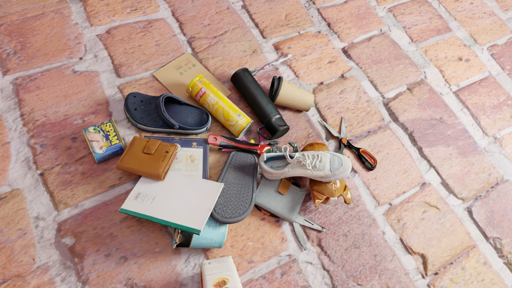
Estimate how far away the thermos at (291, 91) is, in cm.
116.3
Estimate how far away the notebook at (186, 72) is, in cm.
115.3
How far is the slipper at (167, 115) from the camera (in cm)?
104.0
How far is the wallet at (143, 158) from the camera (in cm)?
94.3
